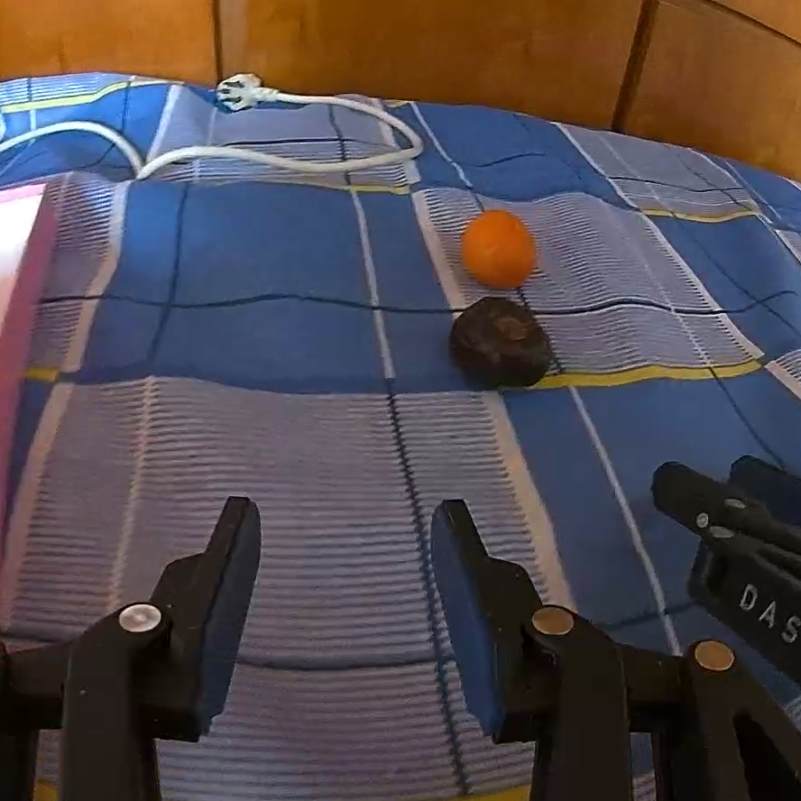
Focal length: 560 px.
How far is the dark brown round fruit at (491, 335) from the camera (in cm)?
22.5
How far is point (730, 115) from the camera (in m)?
0.456
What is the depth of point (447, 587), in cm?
9.5
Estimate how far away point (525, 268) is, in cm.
25.6
